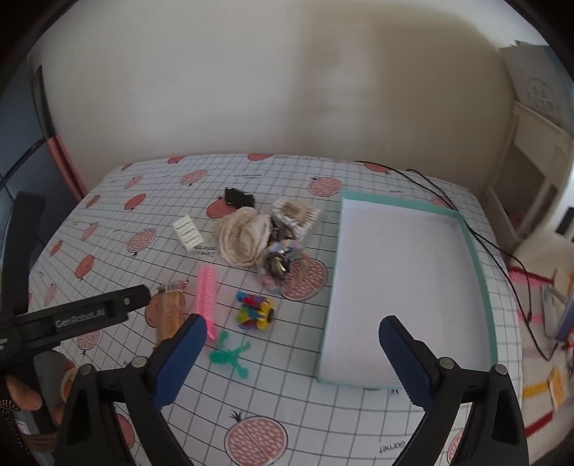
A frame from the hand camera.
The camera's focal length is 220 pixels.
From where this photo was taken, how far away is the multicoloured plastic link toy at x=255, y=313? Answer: 0.235m
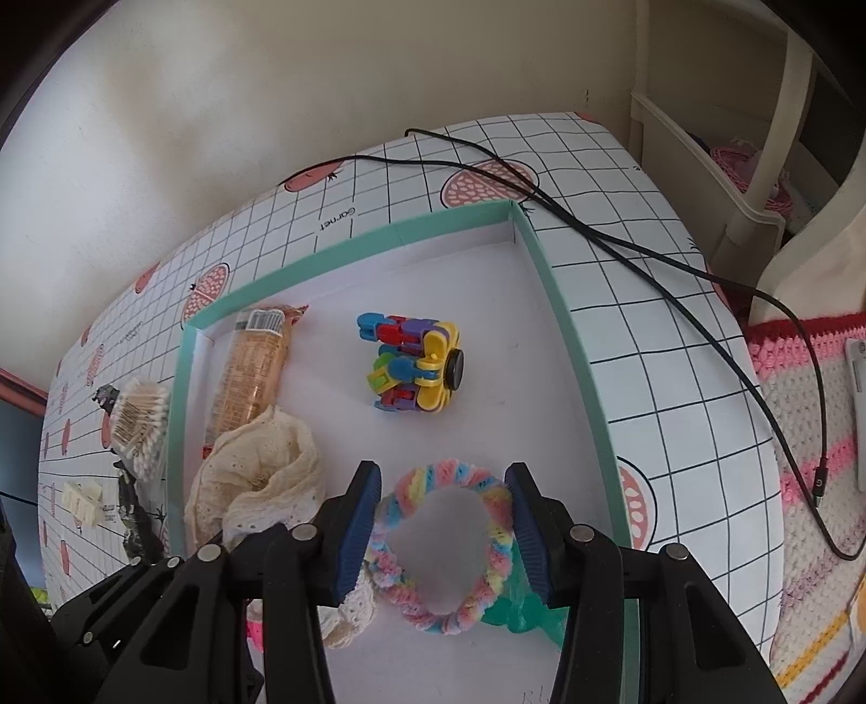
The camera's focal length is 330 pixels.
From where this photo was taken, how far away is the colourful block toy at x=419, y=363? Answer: 0.119m
